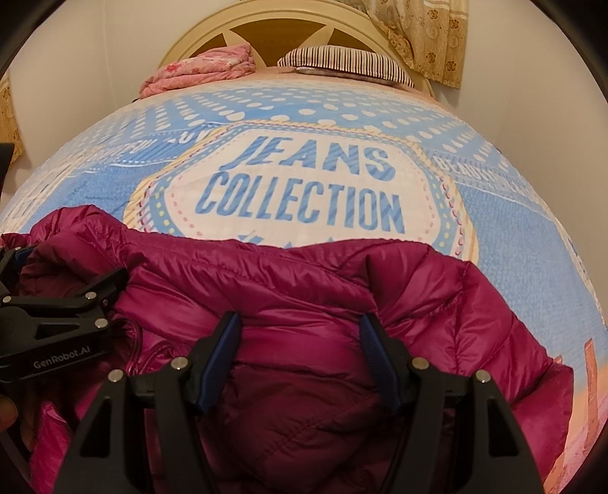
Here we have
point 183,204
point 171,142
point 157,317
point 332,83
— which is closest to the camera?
point 157,317

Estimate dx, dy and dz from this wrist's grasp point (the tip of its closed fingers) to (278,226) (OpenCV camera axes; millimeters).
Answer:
(-15, -60, 34)

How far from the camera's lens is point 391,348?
7.9 cm

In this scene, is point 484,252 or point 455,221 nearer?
point 484,252

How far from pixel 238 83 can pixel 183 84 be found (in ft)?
1.219

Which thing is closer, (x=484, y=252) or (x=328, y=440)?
(x=328, y=440)

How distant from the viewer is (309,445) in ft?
0.231

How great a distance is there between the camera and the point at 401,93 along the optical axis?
675 mm

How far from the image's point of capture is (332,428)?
2.95 inches

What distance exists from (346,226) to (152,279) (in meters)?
0.135

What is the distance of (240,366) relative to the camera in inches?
3.73

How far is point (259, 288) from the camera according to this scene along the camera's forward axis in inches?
4.28

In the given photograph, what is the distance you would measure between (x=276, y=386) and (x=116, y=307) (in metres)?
0.103

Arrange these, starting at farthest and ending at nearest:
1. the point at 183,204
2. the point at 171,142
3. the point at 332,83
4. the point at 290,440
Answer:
the point at 332,83 > the point at 171,142 > the point at 183,204 > the point at 290,440

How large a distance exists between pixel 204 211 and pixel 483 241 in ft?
0.806

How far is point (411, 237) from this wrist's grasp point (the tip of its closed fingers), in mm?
106

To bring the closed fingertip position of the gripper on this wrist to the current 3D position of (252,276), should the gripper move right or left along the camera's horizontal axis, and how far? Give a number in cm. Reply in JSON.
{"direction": "left", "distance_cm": 2.3}

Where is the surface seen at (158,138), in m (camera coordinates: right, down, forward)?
(-0.225, -0.194, 0.289)

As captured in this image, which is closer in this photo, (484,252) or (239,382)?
(239,382)

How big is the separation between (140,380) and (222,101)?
566 mm

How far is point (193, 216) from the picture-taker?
6.61 inches

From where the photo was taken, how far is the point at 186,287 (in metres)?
0.112

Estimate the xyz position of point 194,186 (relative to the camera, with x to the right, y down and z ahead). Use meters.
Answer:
(-0.095, -0.066, 0.192)

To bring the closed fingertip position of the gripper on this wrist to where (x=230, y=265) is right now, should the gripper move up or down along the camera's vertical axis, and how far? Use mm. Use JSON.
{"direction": "up", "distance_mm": 33}

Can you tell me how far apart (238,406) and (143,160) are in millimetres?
307

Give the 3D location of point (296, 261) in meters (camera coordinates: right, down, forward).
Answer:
(0.000, 0.001, 0.114)

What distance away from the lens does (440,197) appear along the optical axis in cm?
20.0
